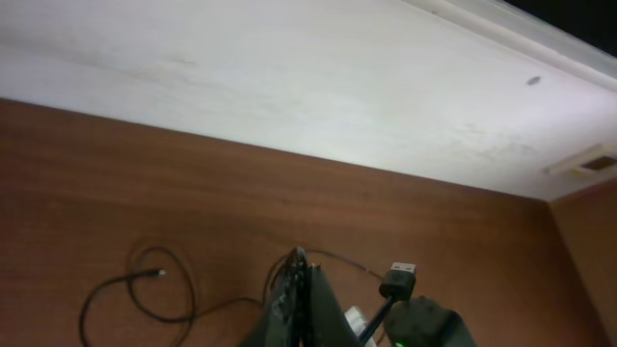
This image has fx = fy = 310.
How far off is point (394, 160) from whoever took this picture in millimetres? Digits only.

710

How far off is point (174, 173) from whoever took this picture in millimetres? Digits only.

537

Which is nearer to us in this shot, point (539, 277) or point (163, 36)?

point (163, 36)

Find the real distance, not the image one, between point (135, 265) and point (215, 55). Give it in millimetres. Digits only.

323

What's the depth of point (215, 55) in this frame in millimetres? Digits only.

437

